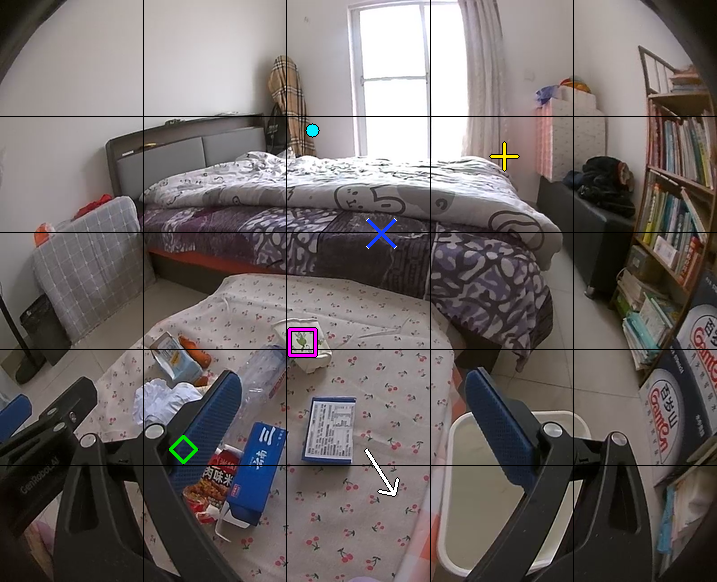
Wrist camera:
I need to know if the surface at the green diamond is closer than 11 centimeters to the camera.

yes

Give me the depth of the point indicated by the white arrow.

Around 24.6 centimeters.

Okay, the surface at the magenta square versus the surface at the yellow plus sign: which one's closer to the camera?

The surface at the magenta square is closer to the camera.

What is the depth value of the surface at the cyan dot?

Close to 255.3 centimeters.

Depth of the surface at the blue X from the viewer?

About 62.8 centimeters.

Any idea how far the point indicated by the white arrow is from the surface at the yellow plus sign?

Just about 248.4 centimeters.

